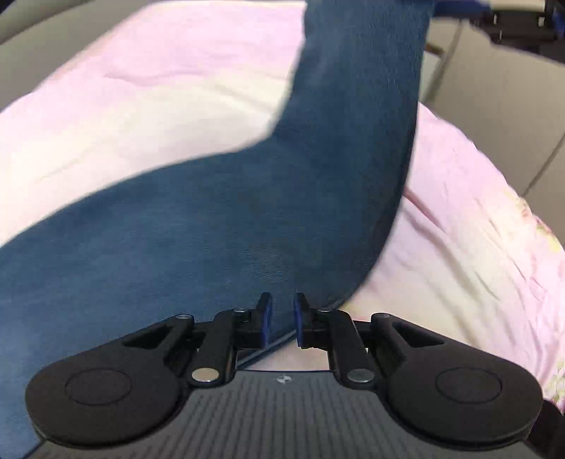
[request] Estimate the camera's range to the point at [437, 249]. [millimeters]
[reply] 255
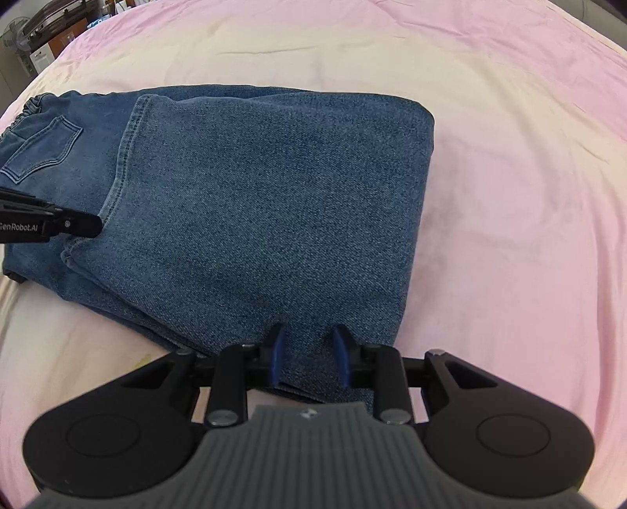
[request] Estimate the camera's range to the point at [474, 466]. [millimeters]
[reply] 38
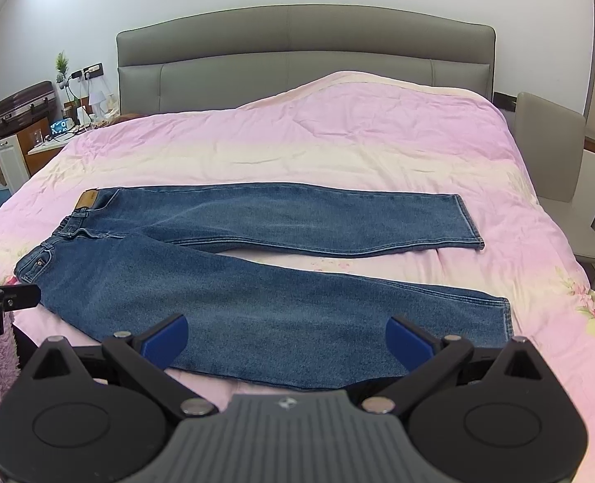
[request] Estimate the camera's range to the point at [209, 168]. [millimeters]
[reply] 787
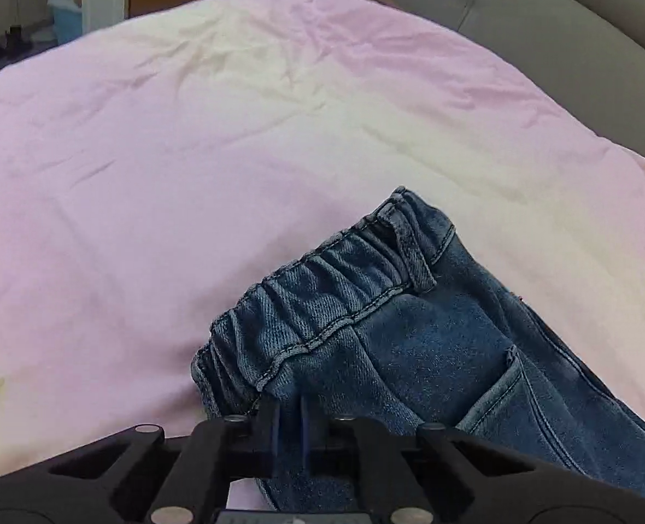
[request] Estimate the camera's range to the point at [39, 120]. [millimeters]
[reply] 313
